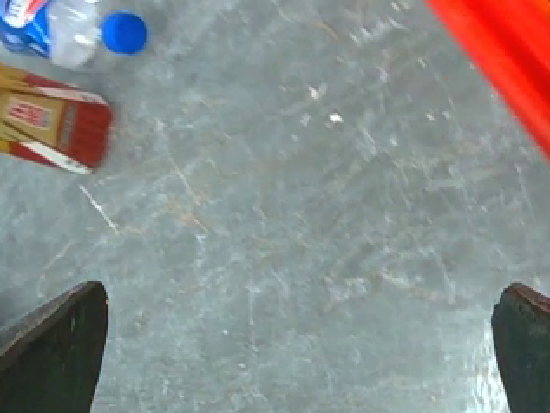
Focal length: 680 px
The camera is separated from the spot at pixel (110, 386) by 51.3 cm.
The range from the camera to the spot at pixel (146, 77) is 54.1 cm.
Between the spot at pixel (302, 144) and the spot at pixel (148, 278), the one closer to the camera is the spot at pixel (302, 144).
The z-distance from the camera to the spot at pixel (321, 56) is 43.2 cm.
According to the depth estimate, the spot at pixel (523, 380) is 12.8 cm from the camera.
